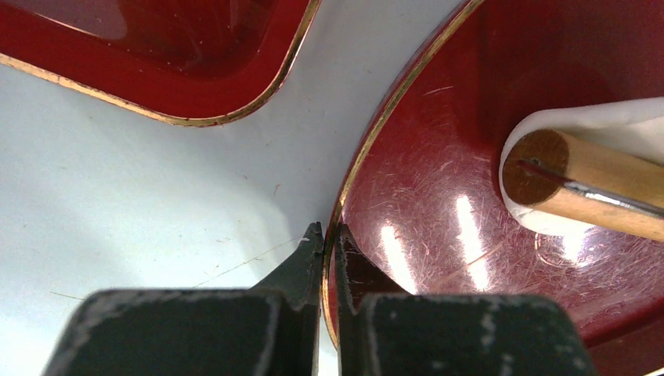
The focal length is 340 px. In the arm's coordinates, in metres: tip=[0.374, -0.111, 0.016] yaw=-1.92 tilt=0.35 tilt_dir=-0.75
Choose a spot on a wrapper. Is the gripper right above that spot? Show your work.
Wrapper: pixel (611, 121)
Spot straight below the gripper: (329, 223)
Gap right in the picture ~ 0.113 m
Gap up in the picture ~ 0.047 m
Picture right, in the arm's axes = (cos(yaw), sin(yaw)) = (cos(-1.92), sin(-1.92)) = (-0.342, -0.940)
Picture up, in the arm's axes = (-sin(yaw), cos(yaw)) = (0.940, -0.342)
Move = gap right * picture right + gap up * picture up = 0.113 * (-0.342, -0.940) + 0.047 * (0.940, -0.342) = (0.006, -0.122) m
New position = tip + move = (0.374, -0.111) + (0.006, -0.122) = (0.380, -0.233) m
Distance to move = sqrt(0.006**2 + (-0.122)**2) = 0.122 m
Lined up (within 0.02 m)? 0.122 >= 0.02, so no
